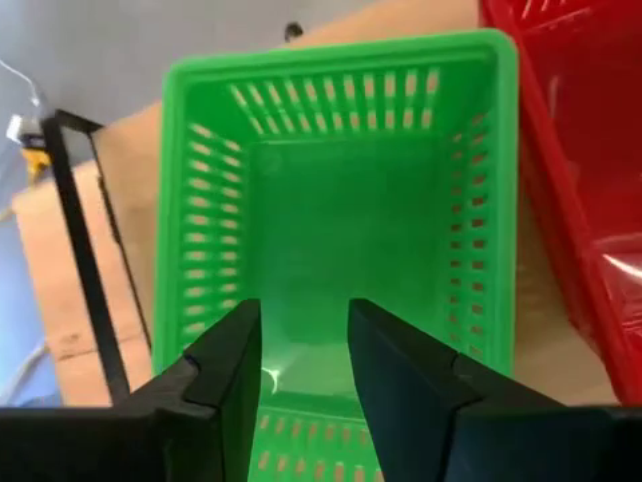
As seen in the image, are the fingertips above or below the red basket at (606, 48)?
below
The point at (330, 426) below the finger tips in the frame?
yes
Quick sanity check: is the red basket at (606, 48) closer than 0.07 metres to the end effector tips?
no
